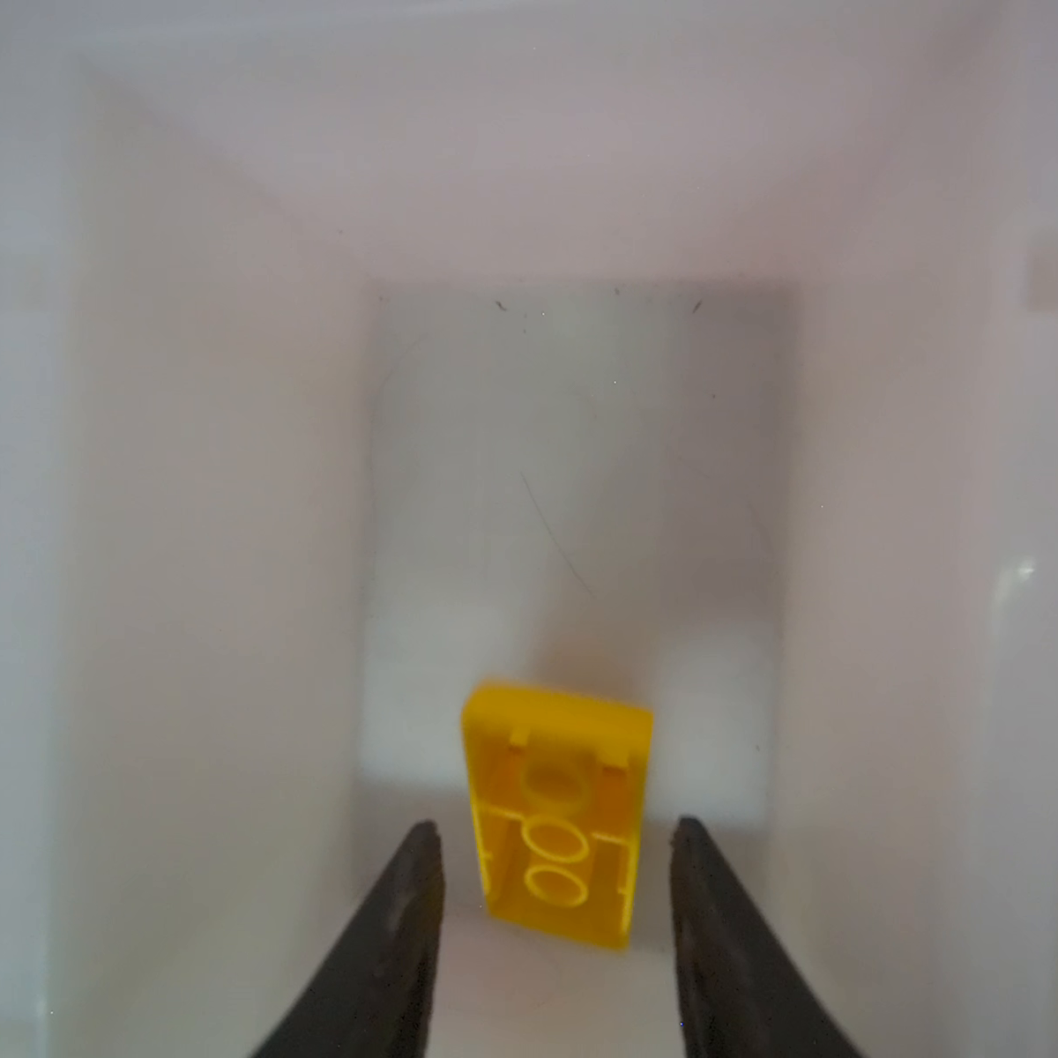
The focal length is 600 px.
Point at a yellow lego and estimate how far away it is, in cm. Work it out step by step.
Position in the image: (556, 751)
Edges: (472, 807), (640, 825)
Apparent size = √((640 − 472)² + (825 − 807)²) = 169 px
Physical size ≈ 3.2 cm
Distance from the camera = focal length × physical size ÷ apparent size = 600 × 3.2 ÷ 169 = 11.4 cm
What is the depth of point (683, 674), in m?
0.136
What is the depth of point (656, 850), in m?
0.138
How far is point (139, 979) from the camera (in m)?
0.087
